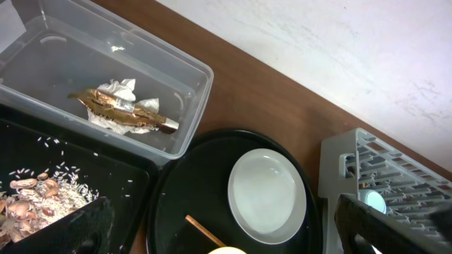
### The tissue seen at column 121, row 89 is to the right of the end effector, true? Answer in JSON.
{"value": false}

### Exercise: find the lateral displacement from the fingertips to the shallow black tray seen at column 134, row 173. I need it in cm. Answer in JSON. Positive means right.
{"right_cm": -15.8}

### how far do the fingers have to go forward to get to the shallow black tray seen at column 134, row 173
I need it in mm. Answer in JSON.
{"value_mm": 244}

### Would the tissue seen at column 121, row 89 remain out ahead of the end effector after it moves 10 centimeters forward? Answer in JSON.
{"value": true}

